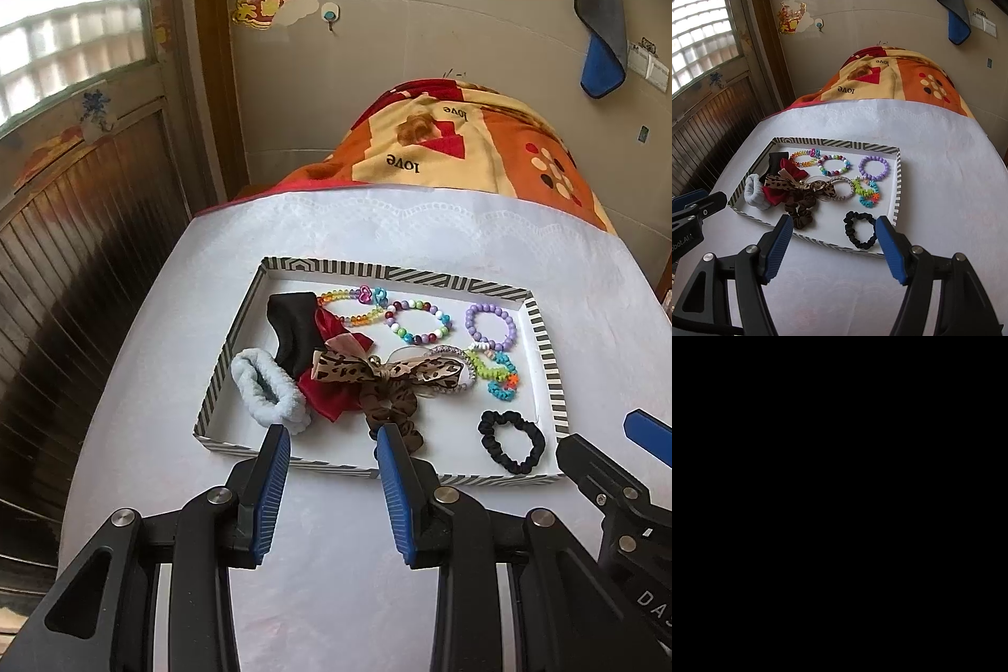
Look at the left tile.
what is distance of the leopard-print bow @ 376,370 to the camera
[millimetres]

The leopard-print bow @ 376,370 sits about 290 mm away.

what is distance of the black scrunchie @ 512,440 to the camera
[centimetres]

26.9 cm.

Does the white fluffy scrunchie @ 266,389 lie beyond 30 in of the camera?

No

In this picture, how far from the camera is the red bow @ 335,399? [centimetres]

27.3 cm from the camera.

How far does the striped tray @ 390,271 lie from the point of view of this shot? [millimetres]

The depth is 368 mm.

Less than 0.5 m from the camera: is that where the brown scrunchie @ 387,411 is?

Yes

